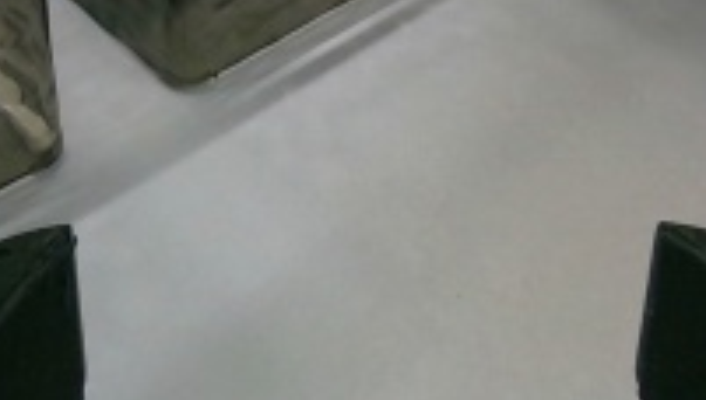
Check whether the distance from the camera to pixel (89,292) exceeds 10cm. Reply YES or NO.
YES.
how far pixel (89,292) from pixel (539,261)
14.6cm.
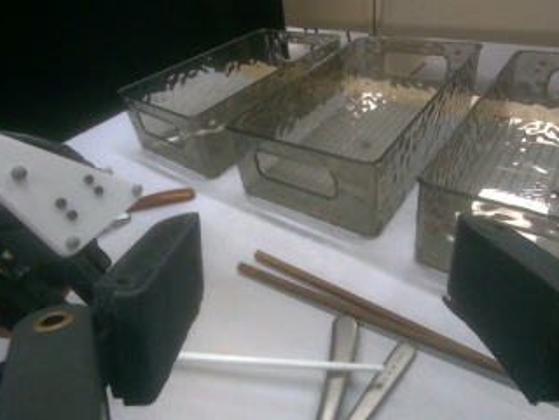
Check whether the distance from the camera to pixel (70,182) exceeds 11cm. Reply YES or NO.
YES.
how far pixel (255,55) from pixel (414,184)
37.2cm.
